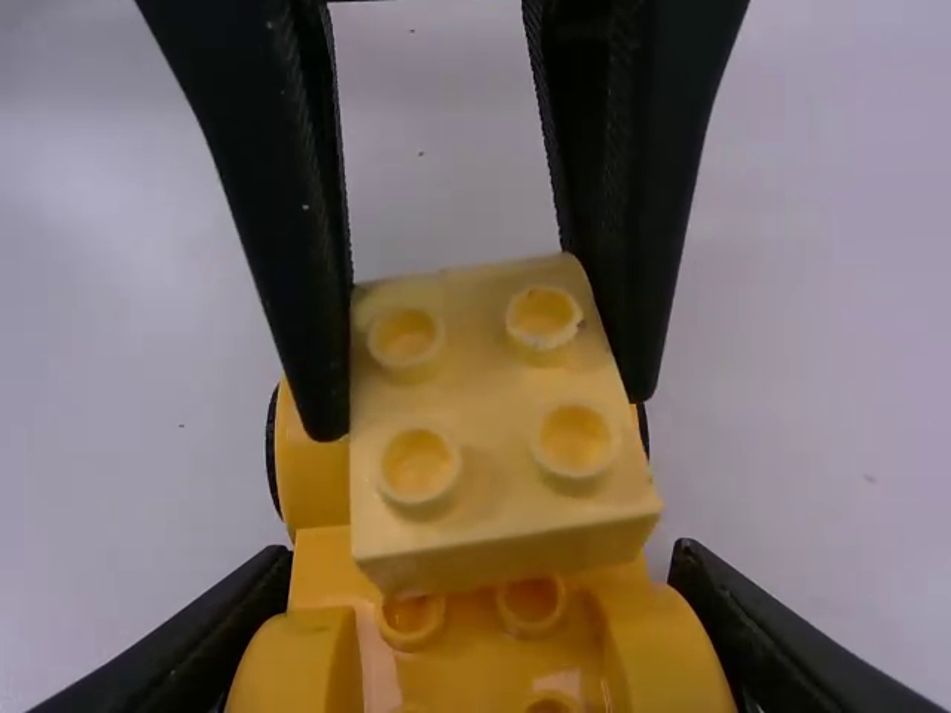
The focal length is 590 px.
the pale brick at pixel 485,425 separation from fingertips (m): 0.04
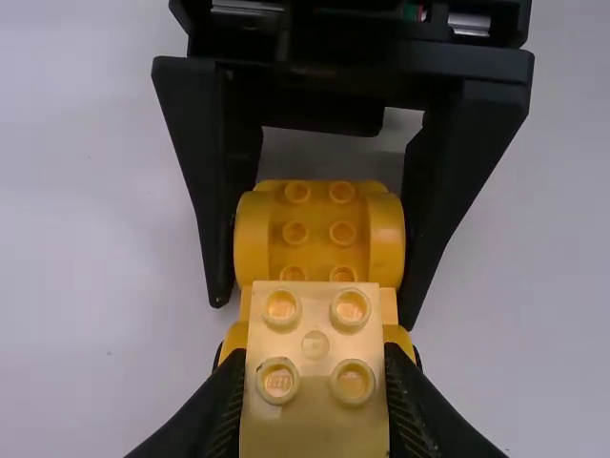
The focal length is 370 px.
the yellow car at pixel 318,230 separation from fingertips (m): 0.05
